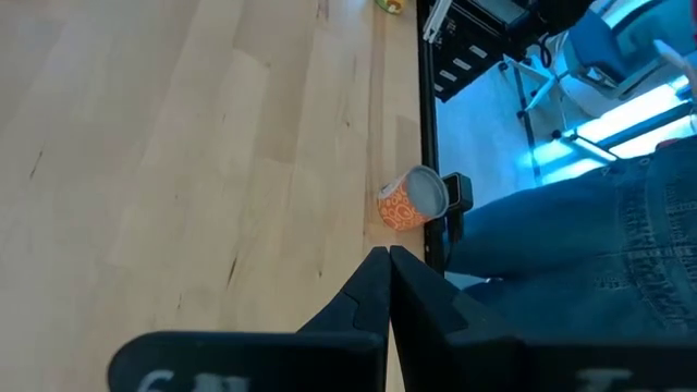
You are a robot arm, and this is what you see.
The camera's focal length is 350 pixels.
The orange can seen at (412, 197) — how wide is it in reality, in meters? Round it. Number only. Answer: 0.06
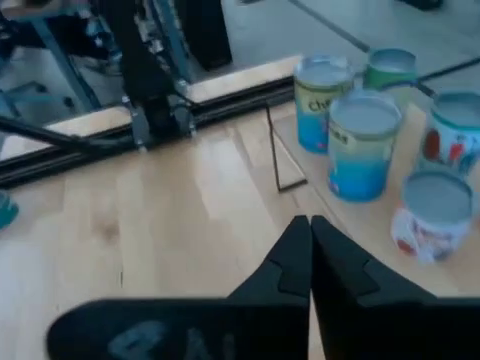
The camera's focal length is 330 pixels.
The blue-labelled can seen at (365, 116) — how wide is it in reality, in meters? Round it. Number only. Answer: 0.06
